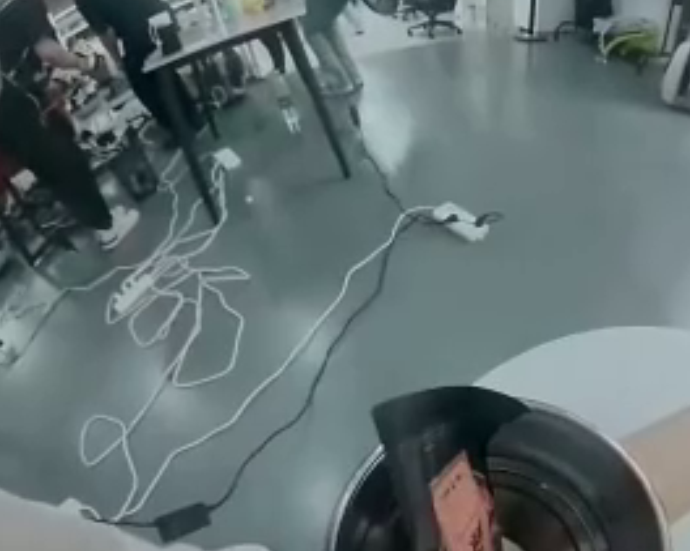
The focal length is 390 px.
Seen from the camera, pixel (652, 155) lies at a depth of 1.8 meters.
Of pixel (351, 228) and pixel (354, 126), the more distant from the viewpoint is pixel (354, 126).
In camera coordinates, pixel (484, 58) has a depth of 3.2 meters.
Pixel (686, 296) has a depth from the camera of 1.1 meters.
